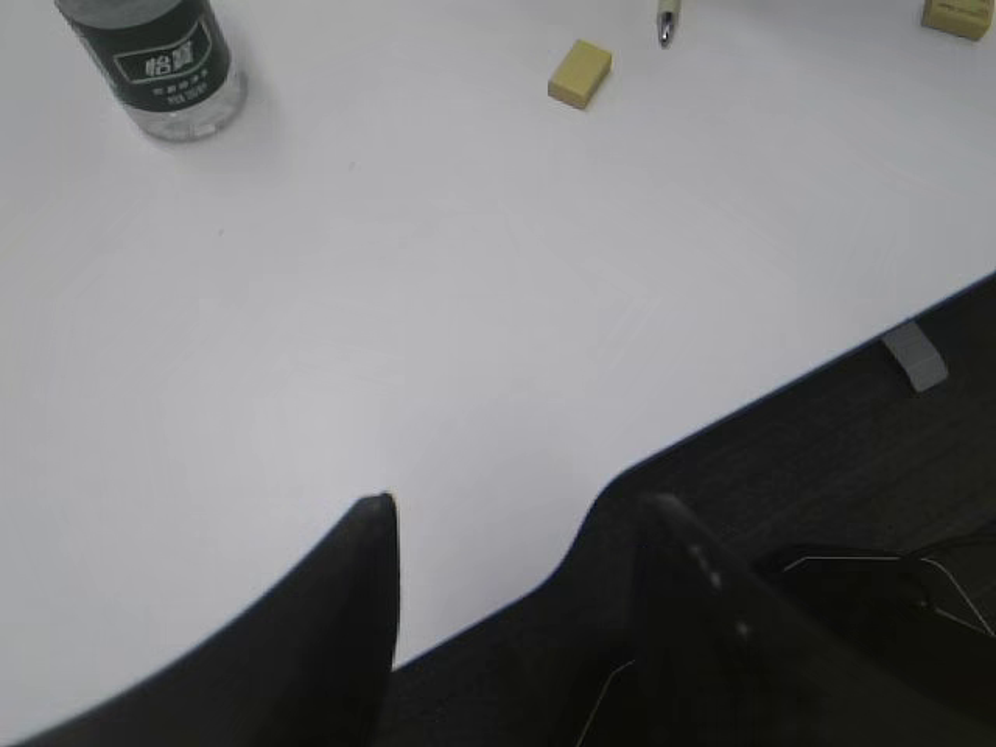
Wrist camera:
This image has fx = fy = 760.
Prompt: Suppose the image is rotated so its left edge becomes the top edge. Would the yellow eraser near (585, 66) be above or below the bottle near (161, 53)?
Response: below

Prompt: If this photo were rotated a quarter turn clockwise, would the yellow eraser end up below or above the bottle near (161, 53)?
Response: below

